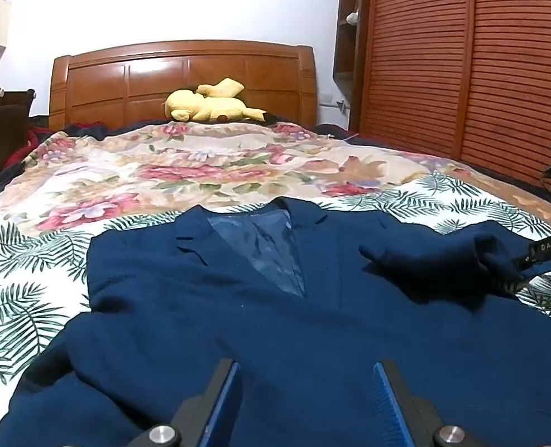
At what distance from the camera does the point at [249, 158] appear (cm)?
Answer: ~105.9 cm
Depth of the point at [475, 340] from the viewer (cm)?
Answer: ~23.5 cm
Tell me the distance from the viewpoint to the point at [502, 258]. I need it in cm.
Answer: ~29.5 cm
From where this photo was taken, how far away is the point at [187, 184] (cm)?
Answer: ~73.7 cm
